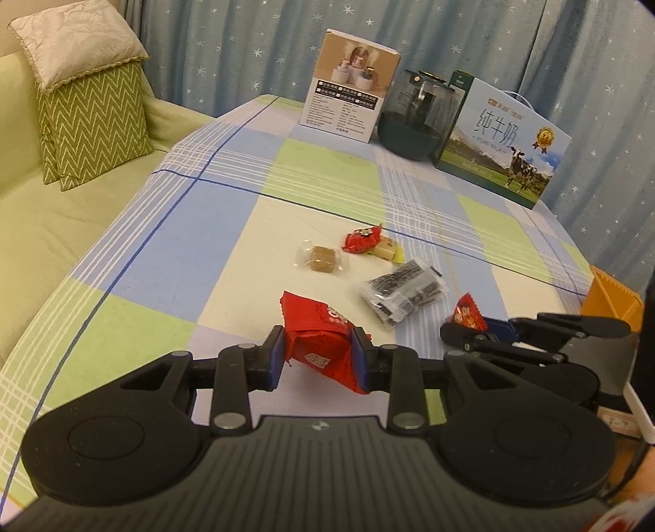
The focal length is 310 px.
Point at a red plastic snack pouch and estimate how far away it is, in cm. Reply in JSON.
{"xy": [317, 339], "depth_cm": 14.3}
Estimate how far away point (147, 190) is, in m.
0.283
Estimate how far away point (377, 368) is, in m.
0.098
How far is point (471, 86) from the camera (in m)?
0.438
